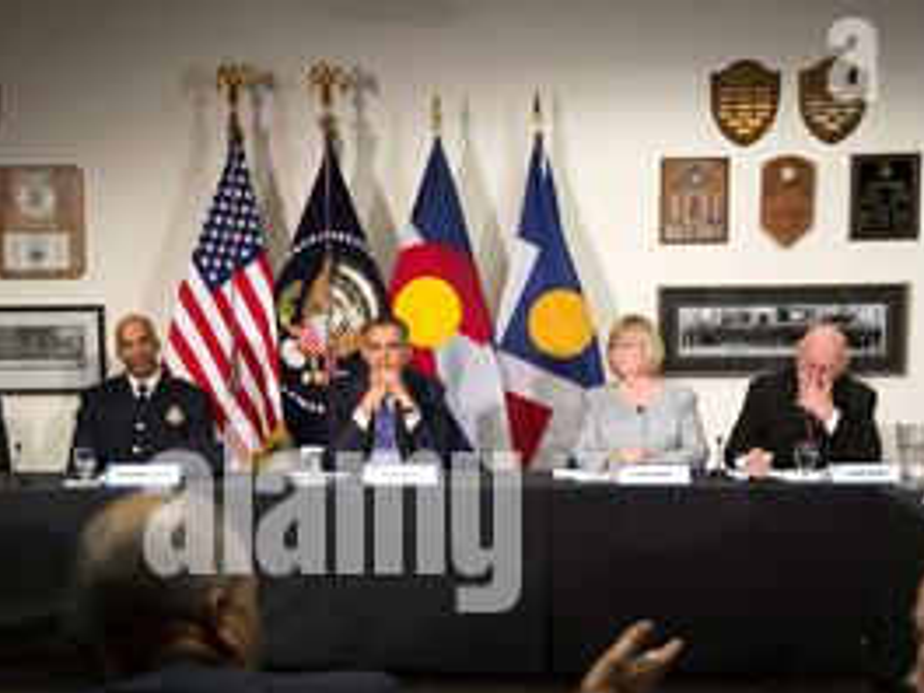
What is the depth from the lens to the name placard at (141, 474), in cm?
561.7
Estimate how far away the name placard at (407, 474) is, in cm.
549.0
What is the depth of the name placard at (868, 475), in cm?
549.4
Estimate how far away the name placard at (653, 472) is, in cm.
549.2
